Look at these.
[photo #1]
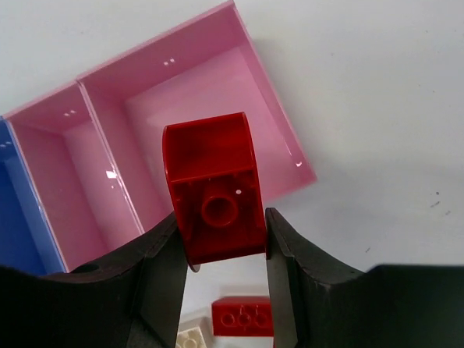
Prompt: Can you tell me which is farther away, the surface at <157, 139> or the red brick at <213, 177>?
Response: the surface at <157, 139>

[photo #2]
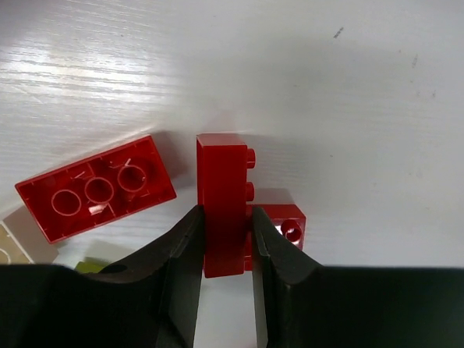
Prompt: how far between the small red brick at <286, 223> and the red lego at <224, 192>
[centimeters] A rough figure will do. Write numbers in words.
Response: four centimetres

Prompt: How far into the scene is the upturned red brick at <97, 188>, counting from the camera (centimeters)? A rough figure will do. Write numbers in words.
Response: fourteen centimetres

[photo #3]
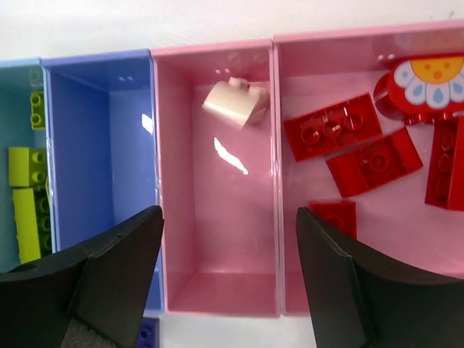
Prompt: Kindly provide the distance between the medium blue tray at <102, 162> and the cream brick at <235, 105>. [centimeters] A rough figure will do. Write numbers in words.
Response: thirteen centimetres

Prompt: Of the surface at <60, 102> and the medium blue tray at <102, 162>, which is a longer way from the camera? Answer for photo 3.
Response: the medium blue tray at <102, 162>

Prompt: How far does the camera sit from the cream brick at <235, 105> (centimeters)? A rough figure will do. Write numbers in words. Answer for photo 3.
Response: twenty centimetres

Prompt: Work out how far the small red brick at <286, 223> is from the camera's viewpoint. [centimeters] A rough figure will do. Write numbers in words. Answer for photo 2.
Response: sixteen centimetres

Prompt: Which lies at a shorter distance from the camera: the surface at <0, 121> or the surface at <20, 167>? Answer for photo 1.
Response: the surface at <0, 121>

